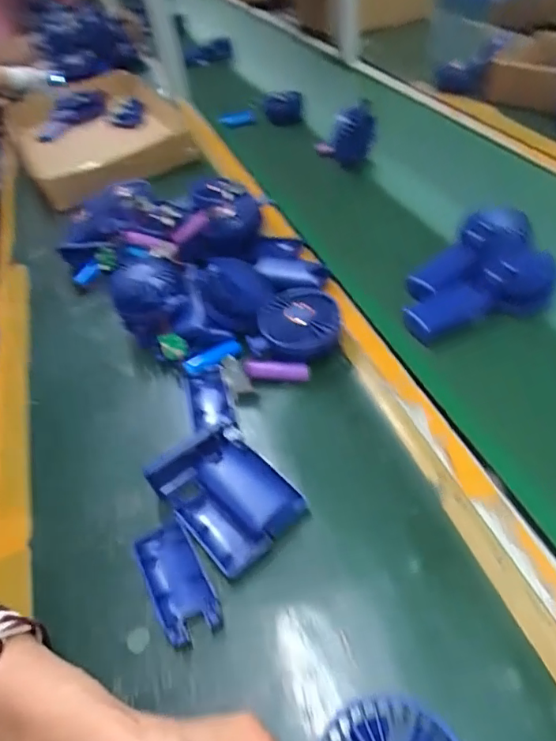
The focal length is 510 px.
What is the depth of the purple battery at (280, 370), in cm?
53.1
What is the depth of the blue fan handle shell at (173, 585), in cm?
39.4
